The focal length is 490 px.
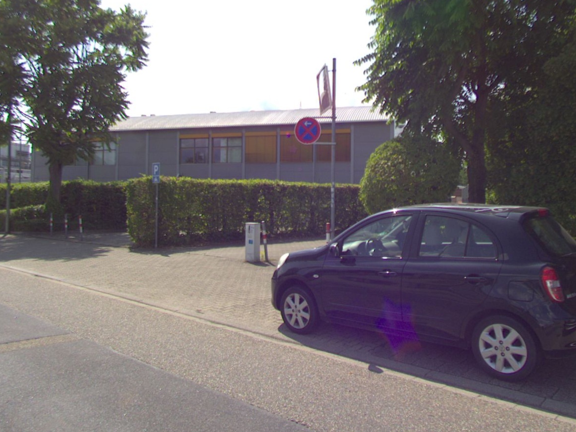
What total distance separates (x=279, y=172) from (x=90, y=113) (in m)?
16.2

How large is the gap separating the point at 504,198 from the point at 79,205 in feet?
63.8

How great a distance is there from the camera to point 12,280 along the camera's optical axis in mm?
11239

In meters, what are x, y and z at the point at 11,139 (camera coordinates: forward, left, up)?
(21.33, 11.87, 3.20)

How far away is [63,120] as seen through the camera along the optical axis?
73.1 ft

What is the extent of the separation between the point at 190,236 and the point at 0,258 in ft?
19.6

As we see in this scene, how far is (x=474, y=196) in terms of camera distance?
12.0 metres

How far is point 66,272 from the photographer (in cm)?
1238

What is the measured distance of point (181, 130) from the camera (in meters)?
38.8

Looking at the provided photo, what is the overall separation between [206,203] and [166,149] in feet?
76.4

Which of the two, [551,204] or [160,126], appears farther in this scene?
[160,126]

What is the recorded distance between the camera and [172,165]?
127 ft

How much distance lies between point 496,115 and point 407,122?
6.86 ft

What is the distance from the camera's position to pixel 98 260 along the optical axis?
1451 centimetres

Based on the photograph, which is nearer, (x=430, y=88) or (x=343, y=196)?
(x=430, y=88)

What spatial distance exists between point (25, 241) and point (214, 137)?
18324mm

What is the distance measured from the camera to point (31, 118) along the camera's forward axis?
22203 mm

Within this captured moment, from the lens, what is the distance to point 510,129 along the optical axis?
11.3 m

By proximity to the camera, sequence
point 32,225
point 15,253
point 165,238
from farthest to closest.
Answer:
point 32,225
point 15,253
point 165,238

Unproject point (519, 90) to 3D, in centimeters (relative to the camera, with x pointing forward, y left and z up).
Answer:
(1334, -644, 340)

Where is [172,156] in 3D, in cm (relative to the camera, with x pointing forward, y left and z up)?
(3867, 905, 459)

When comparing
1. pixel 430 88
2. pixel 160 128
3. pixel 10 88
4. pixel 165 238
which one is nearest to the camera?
pixel 430 88

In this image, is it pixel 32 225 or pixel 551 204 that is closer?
pixel 551 204
